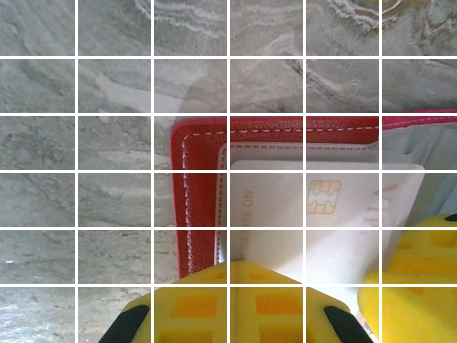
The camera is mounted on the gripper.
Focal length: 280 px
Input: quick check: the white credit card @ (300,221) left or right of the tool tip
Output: Right
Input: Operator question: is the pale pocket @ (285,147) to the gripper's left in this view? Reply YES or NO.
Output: NO
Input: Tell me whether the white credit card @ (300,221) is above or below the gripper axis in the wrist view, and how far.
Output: Up by 2.1 centimetres
